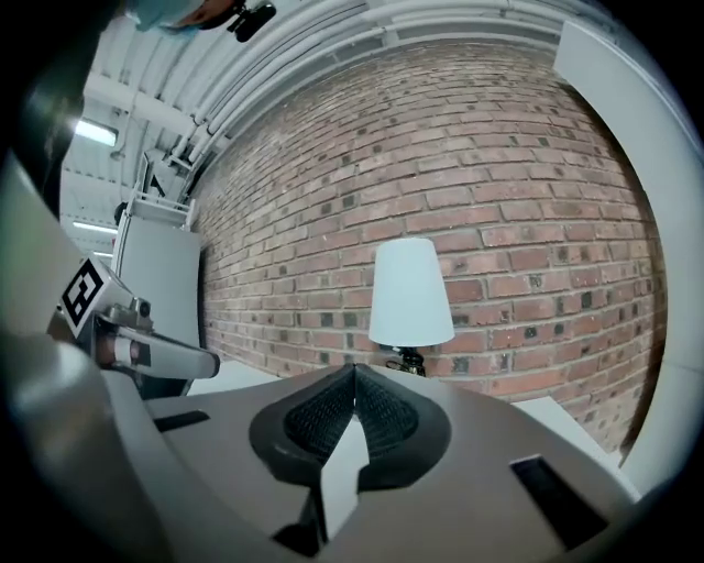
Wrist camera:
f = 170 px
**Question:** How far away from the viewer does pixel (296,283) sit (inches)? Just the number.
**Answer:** 21.5

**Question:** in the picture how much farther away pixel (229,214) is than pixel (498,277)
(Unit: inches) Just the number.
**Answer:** 21.1

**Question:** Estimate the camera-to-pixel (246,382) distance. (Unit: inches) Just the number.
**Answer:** 20.7

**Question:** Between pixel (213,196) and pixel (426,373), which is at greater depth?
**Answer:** pixel (213,196)

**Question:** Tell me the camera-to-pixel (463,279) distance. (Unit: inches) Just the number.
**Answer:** 13.5

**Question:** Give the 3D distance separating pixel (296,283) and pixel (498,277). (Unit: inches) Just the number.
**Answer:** 22.7

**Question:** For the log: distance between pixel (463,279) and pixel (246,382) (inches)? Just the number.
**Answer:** 31.6

